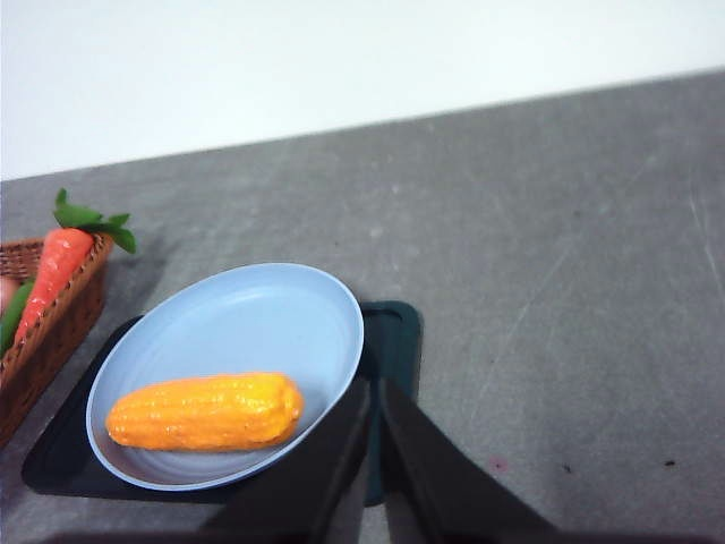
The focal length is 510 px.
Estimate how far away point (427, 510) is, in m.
0.069
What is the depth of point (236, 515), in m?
0.068
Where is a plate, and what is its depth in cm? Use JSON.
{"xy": [248, 313], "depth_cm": 42.5}
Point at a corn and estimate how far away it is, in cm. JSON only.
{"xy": [207, 411], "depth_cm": 30.3}
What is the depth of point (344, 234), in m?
0.513
